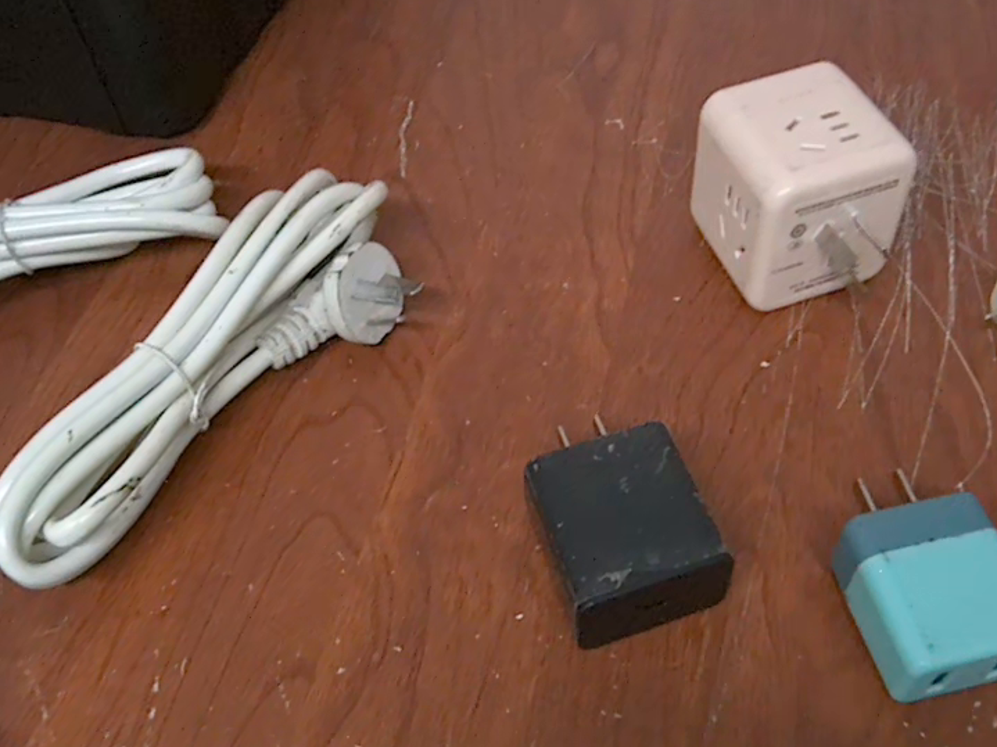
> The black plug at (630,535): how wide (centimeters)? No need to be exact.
Probably around 5 cm.
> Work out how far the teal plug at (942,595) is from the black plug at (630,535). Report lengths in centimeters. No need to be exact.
Best guess: 9 cm.
